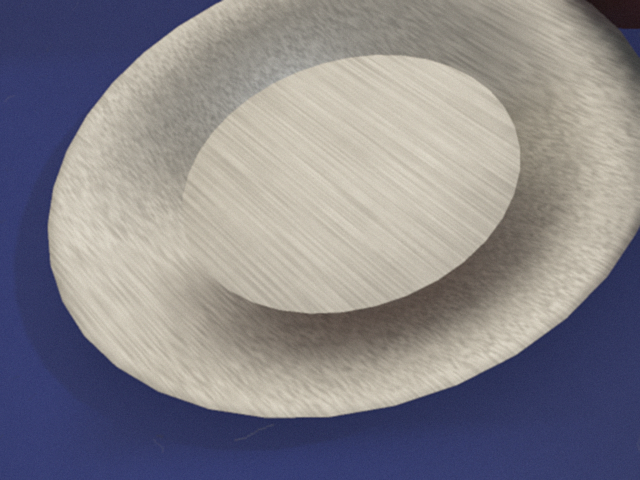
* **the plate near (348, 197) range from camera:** 38.7 centimeters
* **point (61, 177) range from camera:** 41.0 centimeters
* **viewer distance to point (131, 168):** 41.4 centimeters
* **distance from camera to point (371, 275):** 36.2 centimeters
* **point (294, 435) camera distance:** 33.4 centimeters
